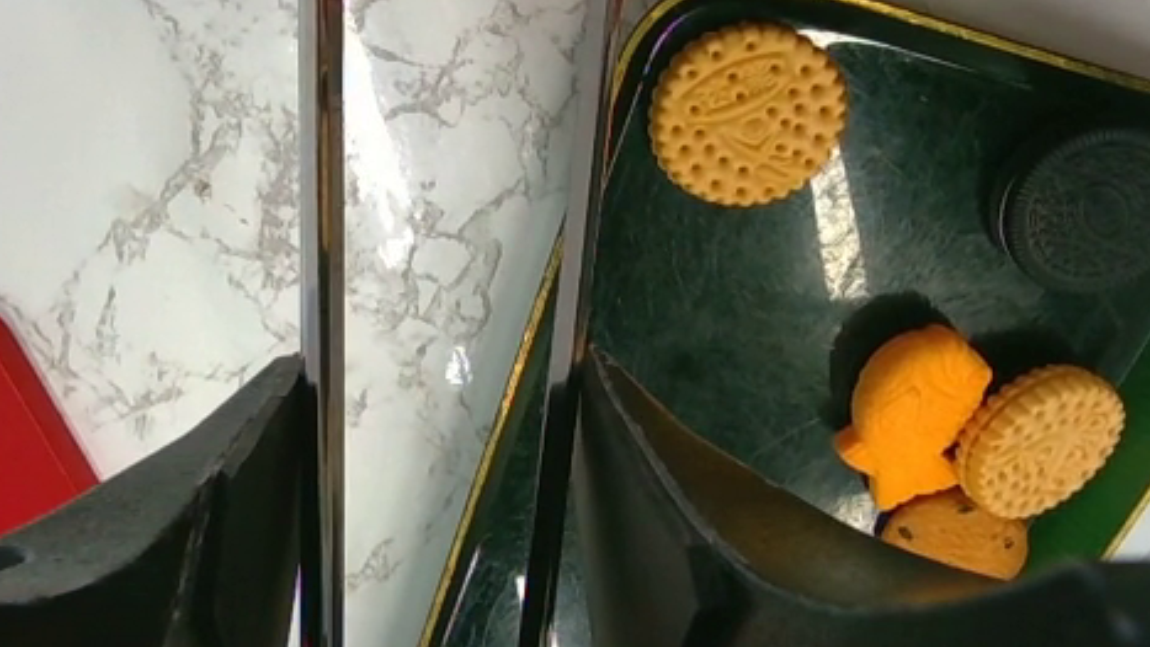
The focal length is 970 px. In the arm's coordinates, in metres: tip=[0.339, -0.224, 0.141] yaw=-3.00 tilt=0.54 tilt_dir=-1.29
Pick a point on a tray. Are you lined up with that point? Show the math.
Tray: at (722, 303)
Going straight down, the gripper lands at: (483, 164)
Error right in the picture ≈ 0.068 m
Error up in the picture ≈ -0.039 m
Picture right, in the arm's axes = (cos(yaw), sin(yaw)) = (cos(-3.00), sin(-3.00)) = (-0.990, -0.141)
Picture up, in the arm's axes = (-sin(yaw), cos(yaw)) = (0.141, -0.990)
Move = error right × picture right + error up × picture up = 0.068 × (-0.990, -0.141) + (-0.039) × (0.141, -0.990) = (-0.073, 0.029) m
New position = tip + move = (0.339, -0.224) + (-0.073, 0.029) = (0.266, -0.195) m
Distance to move = √((-0.073)² + 0.029²) = 0.079 m
Lined up (within 0.02 m)? 0.079 ≥ 0.02, so no
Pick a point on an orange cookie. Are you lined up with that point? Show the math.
Orange cookie: at (919, 389)
Going straight down, the gripper lands at: (483, 164)
Error right in the picture ≈ 0.119 m
Error up in the picture ≈ -0.055 m
Picture right, in the arm's axes = (cos(yaw), sin(yaw)) = (cos(-3.00), sin(-3.00)) = (-0.990, -0.141)
Picture up, in the arm's axes = (-sin(yaw), cos(yaw)) = (0.141, -0.990)
Move = error right × picture right + error up × picture up = 0.119 × (-0.990, -0.141) + (-0.055) × (0.141, -0.990) = (-0.126, 0.038) m
New position = tip + move = (0.339, -0.224) + (-0.126, 0.038) = (0.213, -0.186) m
Distance to move = √((-0.126)² + 0.038²) = 0.132 m
Lined up (within 0.02 m)? 0.132 ≥ 0.02, so no
